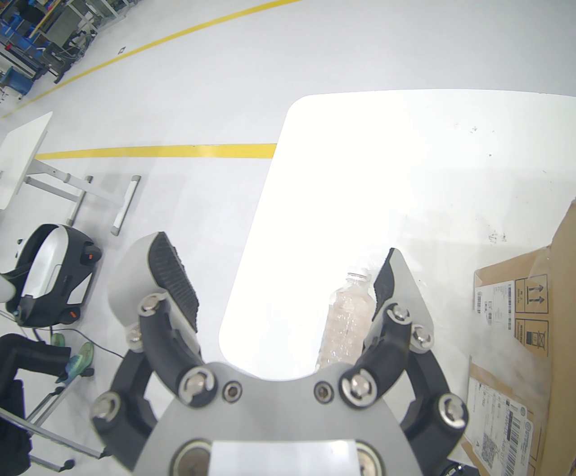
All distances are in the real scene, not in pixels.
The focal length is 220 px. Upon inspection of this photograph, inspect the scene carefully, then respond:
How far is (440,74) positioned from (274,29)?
4.330ft

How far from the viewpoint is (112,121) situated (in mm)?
2010

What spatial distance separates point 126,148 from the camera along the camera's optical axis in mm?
1777

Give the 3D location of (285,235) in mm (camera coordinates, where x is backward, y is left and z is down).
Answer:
(-422, -9, -10)

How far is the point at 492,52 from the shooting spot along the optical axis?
0.994m

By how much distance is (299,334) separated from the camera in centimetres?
36.7

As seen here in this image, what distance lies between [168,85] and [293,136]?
6.772 ft

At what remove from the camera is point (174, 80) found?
1.841m

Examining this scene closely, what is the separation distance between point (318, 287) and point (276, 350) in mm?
131

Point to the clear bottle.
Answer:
[346,310]

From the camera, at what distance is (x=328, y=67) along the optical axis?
4.277 ft

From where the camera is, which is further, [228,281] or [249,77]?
[249,77]

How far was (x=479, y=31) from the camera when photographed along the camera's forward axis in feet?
3.465

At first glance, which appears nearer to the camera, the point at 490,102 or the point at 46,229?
the point at 490,102

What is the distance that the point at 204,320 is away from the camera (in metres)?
1.104

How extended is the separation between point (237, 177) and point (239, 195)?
124mm

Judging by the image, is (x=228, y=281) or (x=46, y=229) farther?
(x=46, y=229)

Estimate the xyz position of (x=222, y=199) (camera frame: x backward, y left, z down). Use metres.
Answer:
(-1.268, 0.343, -0.242)
